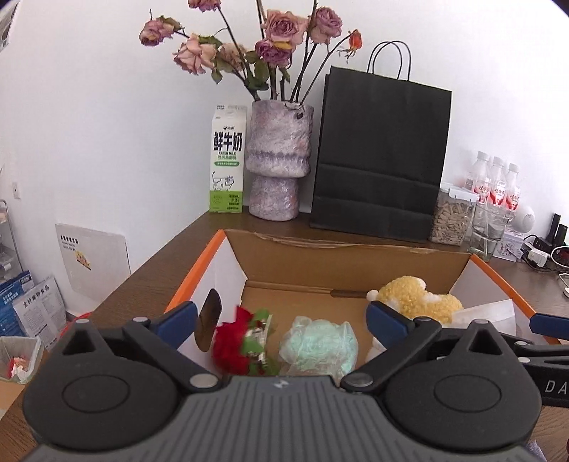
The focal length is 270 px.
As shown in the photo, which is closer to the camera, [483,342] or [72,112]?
[483,342]

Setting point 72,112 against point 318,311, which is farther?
point 72,112

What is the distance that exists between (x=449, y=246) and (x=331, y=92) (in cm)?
40.6

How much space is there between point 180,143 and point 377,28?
0.565m

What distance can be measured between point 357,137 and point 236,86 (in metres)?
0.311

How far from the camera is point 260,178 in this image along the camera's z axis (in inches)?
20.61

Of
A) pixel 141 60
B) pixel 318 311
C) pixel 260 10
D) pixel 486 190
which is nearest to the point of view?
pixel 318 311

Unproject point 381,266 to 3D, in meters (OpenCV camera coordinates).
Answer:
(0.118, 0.035, 0.302)

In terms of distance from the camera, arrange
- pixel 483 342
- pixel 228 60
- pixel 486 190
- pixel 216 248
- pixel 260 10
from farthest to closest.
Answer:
pixel 486 190 → pixel 228 60 → pixel 260 10 → pixel 216 248 → pixel 483 342

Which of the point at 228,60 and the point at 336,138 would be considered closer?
the point at 228,60

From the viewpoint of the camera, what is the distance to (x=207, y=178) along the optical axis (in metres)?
0.645

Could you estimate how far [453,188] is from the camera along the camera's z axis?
46.5cm

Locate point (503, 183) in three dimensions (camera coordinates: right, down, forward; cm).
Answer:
(56.3, -13.7, 49.2)

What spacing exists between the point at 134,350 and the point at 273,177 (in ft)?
1.517

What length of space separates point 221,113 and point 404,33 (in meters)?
0.472

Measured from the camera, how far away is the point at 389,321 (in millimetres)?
109

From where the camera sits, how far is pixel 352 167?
0.483 metres

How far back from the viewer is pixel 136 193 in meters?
0.691

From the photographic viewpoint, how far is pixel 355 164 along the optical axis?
1.575 ft

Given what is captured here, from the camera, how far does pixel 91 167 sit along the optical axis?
680 millimetres

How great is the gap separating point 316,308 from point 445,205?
15.16 inches

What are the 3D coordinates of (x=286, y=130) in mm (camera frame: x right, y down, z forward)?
(9, -199, 464)

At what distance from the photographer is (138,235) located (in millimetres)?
745
